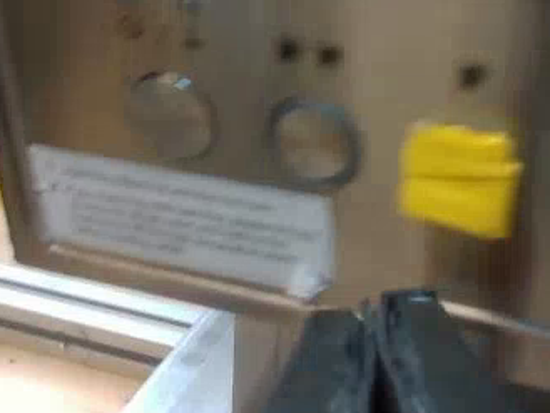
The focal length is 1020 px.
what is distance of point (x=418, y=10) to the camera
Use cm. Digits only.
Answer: 17.6
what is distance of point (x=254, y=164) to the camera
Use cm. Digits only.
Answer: 20.6
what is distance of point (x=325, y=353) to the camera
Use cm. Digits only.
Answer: 10.3
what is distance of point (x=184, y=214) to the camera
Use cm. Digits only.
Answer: 22.0
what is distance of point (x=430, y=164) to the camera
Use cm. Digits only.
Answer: 18.6
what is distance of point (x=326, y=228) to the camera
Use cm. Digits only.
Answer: 20.7
